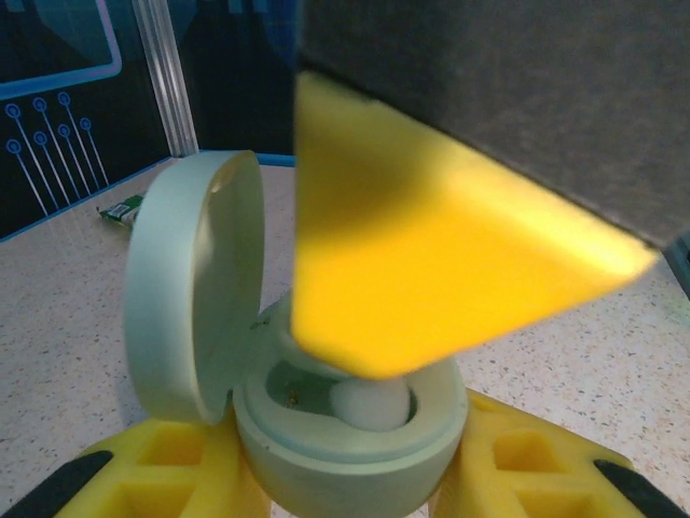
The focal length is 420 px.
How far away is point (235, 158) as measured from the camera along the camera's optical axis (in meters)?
0.069

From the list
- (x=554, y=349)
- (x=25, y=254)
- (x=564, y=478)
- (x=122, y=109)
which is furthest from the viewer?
(x=122, y=109)

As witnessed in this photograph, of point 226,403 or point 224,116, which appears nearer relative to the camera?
point 226,403

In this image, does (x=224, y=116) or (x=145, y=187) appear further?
(x=224, y=116)

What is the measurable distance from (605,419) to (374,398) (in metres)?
0.261

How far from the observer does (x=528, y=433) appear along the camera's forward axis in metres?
0.067

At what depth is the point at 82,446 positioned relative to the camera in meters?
0.254

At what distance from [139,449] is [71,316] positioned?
0.365 metres

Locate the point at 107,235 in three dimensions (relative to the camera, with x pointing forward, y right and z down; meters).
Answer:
(0.491, -0.280, -0.027)

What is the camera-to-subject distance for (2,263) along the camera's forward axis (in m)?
0.445

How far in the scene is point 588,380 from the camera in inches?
11.07

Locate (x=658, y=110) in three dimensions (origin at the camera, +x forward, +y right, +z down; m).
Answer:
(0.030, 0.022, -0.011)

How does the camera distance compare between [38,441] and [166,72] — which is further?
[166,72]

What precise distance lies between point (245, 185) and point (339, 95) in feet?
0.186

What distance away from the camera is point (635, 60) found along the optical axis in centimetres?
2.8

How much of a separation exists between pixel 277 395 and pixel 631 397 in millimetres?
287

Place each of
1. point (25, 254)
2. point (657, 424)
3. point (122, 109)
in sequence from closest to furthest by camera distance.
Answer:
point (657, 424)
point (25, 254)
point (122, 109)

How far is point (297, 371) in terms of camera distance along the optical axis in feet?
0.230

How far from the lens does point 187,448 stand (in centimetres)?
6.8

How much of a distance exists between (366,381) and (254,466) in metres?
0.022

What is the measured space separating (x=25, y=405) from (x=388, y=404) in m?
0.324

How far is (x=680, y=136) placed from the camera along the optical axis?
1.19 inches

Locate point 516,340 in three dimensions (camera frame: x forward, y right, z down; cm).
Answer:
(31.6, 13.0, 6.2)
